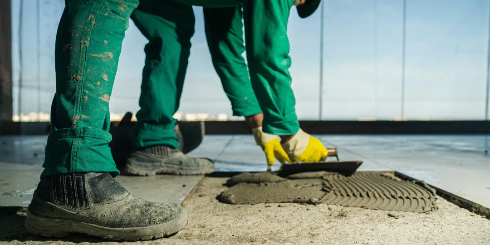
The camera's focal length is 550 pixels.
[request] If you stretched a string from the surface at <270, 12> straight to the notched trowel located at <321, 165>, how long would it be?
[reply] 42 cm
[request] What's the depth to the boot sole located at <101, 231>?
[reply] 99 cm
[request] How far back is the surface at <218, 35> relative to the surface at <270, 12>, as seen by the camera?
[reply] 35 cm
